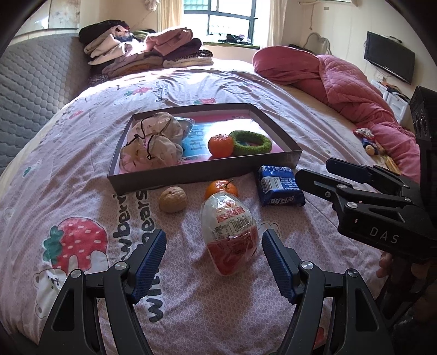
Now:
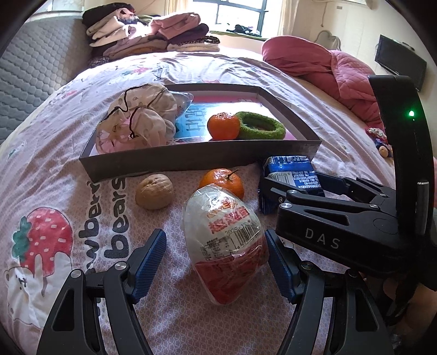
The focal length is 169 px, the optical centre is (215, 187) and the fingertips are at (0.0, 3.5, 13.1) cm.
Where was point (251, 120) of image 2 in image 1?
[244, 137]
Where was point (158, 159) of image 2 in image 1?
[172, 174]
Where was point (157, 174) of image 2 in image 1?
[174, 187]
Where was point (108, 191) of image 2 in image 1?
[133, 201]
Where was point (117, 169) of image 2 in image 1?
[139, 184]
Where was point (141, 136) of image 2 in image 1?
[157, 158]
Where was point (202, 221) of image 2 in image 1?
[212, 215]
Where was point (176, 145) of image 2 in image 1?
[186, 164]
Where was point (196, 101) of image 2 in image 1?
[197, 121]
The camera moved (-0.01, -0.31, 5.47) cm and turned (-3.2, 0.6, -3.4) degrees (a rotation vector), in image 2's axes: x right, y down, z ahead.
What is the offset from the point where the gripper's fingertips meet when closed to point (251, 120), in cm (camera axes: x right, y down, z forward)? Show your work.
Same point in image 1: (244, 137)
Lens distortion: small
With the camera's turn undone = (244, 137) rotated by (3.2, -0.6, 3.4) degrees = (246, 128)
Disparity in y = 128 − 120 = 8 px, too small to triangulate
Depth ≈ 24.0 cm
Right of the camera ≈ 5.5 cm
Down from the camera ≈ -10.2 cm
From the fingertips = (right, down, depth) − fingertips = (5.5, -10.2, 24.0) − (0.0, 3.5, 13.1) = (5.5, -13.7, 10.9) cm
Is that point where the fingertips would close? no
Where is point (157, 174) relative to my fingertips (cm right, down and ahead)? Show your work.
Same point in image 1: (174, 187)
Lens distortion: too large to triangulate
Depth ≈ 14.0 cm
Right of the camera ≈ -5.0 cm
Down from the camera ≈ -1.1 cm
From the fingertips = (right, down, depth) − fingertips = (-5.0, -1.1, 14.0) − (0.0, 3.5, 13.1) = (-5.0, -4.6, 0.9) cm
Is that point where the fingertips would close? no
